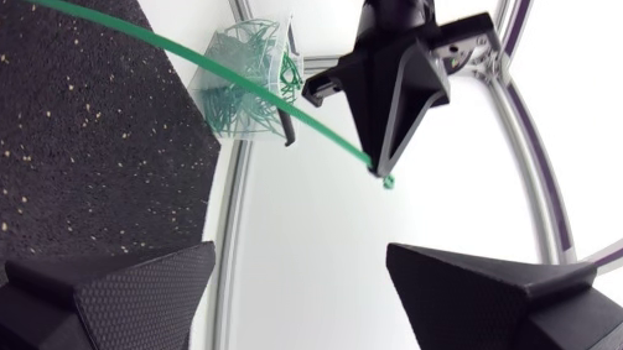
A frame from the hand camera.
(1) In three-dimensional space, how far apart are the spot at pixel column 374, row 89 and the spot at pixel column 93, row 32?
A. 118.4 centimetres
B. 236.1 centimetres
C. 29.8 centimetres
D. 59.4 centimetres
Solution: C. 29.8 centimetres
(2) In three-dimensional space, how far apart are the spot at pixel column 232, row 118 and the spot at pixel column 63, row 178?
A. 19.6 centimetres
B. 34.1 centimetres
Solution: B. 34.1 centimetres
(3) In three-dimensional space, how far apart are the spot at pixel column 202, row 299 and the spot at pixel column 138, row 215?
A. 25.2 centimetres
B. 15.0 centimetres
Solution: A. 25.2 centimetres
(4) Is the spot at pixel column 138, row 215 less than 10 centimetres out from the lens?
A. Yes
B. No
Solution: B. No
